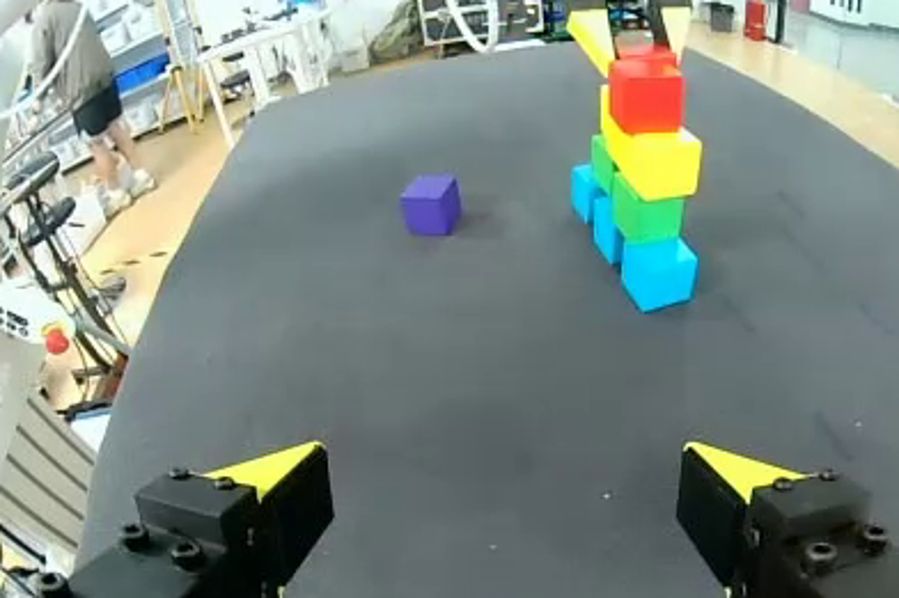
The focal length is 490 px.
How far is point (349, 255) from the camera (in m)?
0.318
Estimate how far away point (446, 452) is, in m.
0.200
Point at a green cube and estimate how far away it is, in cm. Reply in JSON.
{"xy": [640, 218], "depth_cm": 24.1}
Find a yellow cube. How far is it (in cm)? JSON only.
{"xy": [657, 161], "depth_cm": 22.0}
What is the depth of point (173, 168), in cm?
257.2
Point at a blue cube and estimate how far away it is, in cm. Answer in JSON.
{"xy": [657, 273], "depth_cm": 24.4}
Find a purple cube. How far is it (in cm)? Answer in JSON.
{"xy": [432, 195], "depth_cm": 30.9}
